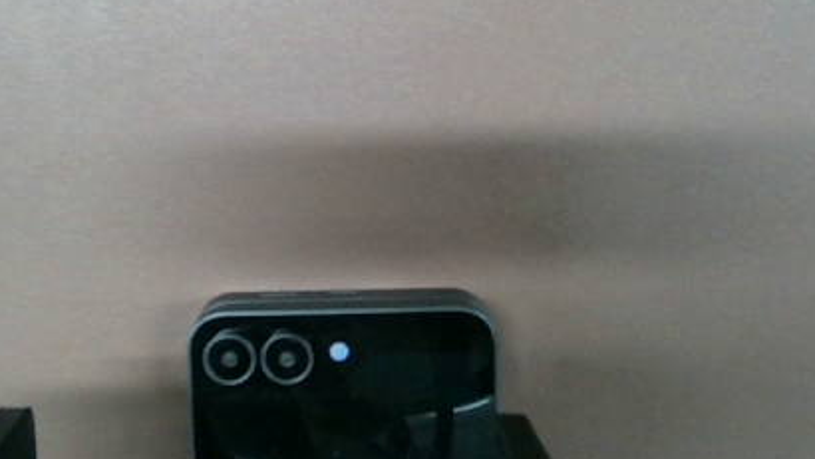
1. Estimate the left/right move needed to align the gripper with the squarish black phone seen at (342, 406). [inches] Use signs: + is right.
0.6
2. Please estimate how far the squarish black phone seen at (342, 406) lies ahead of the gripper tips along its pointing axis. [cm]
1.2
